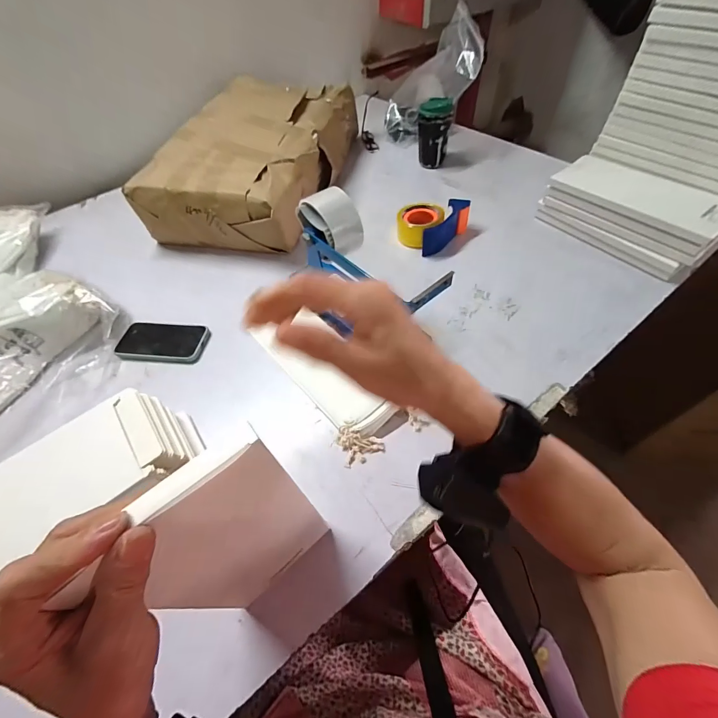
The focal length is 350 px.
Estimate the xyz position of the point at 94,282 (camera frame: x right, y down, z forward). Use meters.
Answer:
(-0.593, -0.172, 0.778)

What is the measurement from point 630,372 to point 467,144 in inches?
30.03

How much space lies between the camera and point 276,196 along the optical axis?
658 millimetres

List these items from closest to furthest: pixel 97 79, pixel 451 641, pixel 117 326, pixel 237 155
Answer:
pixel 451 641
pixel 117 326
pixel 237 155
pixel 97 79

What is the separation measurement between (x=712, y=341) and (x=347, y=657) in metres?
0.959

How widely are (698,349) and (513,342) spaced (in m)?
0.563

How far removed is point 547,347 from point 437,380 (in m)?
0.437

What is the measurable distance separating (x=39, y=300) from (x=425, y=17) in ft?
4.135

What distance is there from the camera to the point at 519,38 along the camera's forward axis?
144.6 centimetres

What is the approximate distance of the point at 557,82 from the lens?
1.454 m

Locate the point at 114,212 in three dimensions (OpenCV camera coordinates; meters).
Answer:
(-0.681, -0.408, 0.966)

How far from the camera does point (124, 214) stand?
96.3cm

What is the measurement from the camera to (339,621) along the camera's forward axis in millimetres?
537

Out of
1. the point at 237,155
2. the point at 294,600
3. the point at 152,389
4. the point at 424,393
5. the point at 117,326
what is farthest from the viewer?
the point at 237,155

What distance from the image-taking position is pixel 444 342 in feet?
1.892

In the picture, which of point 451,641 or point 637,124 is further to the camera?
point 637,124

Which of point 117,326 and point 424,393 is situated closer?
point 424,393

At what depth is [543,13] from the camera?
134.4 cm

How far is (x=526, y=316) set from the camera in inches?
23.61

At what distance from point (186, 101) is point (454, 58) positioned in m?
0.928

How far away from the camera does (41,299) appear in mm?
579

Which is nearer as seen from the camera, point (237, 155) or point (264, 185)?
point (264, 185)

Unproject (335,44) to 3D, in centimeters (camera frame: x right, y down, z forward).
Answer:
(-8.5, -115.6, 127.7)
